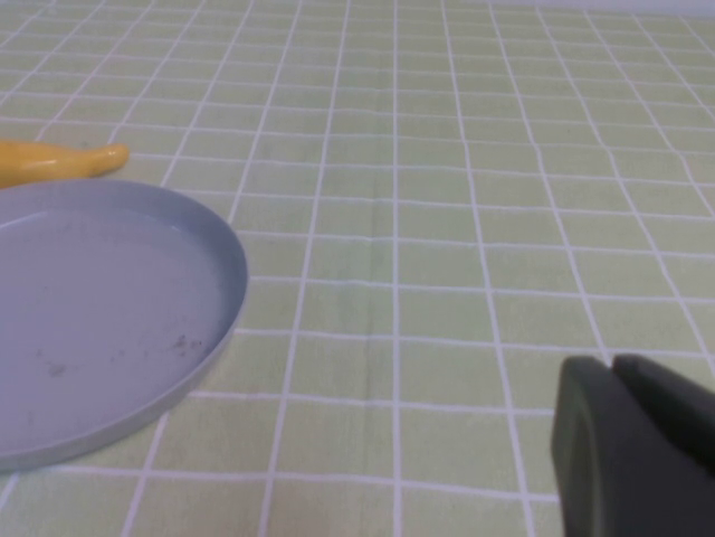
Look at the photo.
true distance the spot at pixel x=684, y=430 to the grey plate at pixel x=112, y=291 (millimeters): 313
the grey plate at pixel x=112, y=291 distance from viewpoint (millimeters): 354
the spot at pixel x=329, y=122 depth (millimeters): 542
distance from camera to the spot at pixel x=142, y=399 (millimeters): 300
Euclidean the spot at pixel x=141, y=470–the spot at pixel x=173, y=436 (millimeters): 19
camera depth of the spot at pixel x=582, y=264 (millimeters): 398
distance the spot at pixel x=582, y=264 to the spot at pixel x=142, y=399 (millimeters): 255
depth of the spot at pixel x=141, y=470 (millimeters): 274
